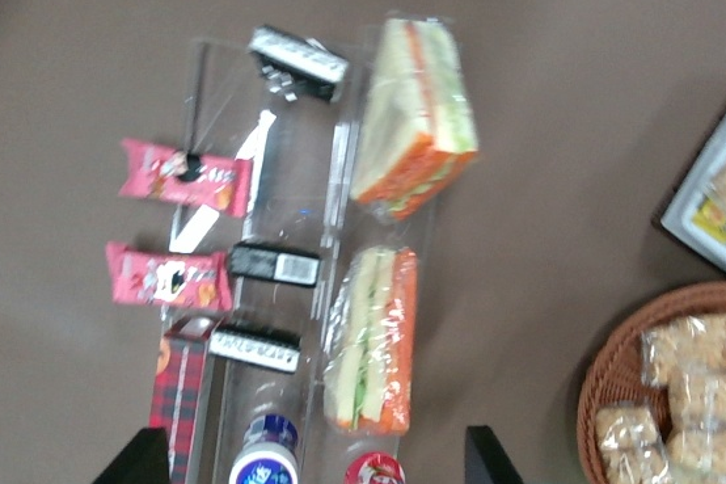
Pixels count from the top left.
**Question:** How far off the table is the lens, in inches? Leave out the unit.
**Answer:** 21.8

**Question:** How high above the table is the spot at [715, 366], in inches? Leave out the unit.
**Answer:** 2.0

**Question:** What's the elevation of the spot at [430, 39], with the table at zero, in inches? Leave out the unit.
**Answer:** 6.9

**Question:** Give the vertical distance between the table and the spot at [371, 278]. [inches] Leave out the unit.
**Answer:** 6.9

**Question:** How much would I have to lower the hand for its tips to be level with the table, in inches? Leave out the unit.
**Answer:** 15.9

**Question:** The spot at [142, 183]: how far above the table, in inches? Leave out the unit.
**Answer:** 2.6

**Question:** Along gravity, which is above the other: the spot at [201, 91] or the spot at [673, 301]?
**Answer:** spot at [673, 301]

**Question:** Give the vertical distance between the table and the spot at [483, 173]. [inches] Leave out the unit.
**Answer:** 0.0

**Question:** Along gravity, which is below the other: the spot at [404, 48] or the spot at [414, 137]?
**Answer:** spot at [404, 48]

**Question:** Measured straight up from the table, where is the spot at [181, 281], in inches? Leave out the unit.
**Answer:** 2.6

